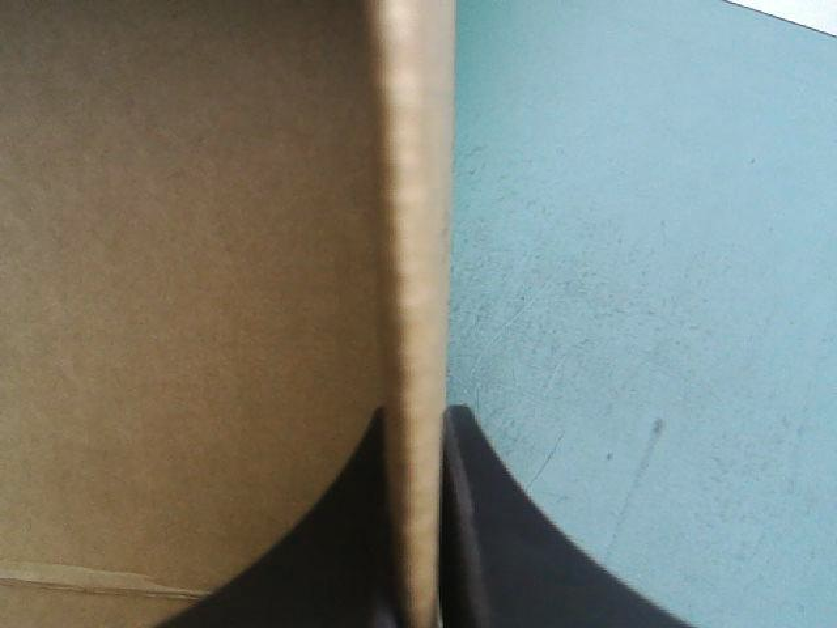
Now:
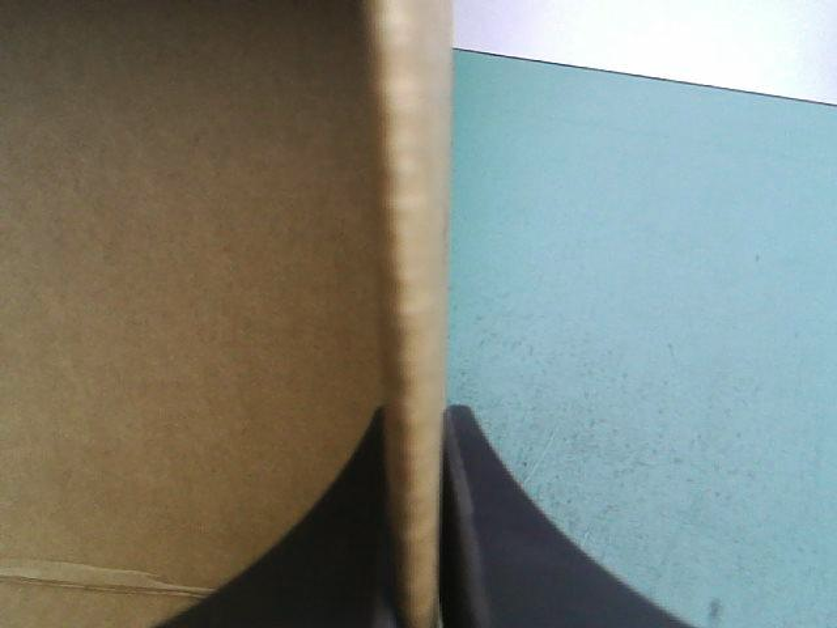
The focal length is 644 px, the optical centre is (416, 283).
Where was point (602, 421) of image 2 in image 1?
[593, 275]
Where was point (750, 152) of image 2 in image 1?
[765, 70]
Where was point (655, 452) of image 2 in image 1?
[633, 304]
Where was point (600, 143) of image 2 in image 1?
[634, 41]
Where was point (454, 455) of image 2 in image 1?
on the gripper
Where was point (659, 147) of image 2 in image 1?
[686, 52]
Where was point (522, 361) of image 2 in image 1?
[533, 218]
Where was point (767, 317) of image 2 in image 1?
[749, 210]
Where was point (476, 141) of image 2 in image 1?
[522, 22]
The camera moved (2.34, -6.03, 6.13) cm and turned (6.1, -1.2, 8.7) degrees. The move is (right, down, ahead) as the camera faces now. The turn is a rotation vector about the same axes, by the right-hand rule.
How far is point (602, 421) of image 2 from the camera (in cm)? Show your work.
Same point in image 1: (593, 275)
Lens distortion: small
Without the rotation = (593, 275) rotated by (-6.1, 1.2, -8.7) degrees = (610, 316)
Shift in y = 316 - 421 = -105 px
Pixels from centre = 316 - 283 = 33 px
Depth = (focal length * move down - pixels from centre * move ahead) / shift = (644 * (-6.03) - 33 * 6.13) / (-105) = (-3883.32 - 202.29) / (-105) = -4085.61 / (-105) = 38.9 cm
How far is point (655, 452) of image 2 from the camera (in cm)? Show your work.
Same point in image 1: (633, 304)
Lens distortion: small
Without the rotation = (633, 304) rotated by (-6.1, 1.2, -8.7) degrees = (655, 339)
Shift in y = 339 - 452 = -113 px
Pixels from centre = 339 - 283 = 56 px
Depth = (focal length * move down - pixels from centre * move ahead) / shift = (644 * (-6.03) - 56 * 6.13) / (-113) = (-3883.32 - 343.28) / (-113) = -4226.6 / (-113) = 37.4 cm
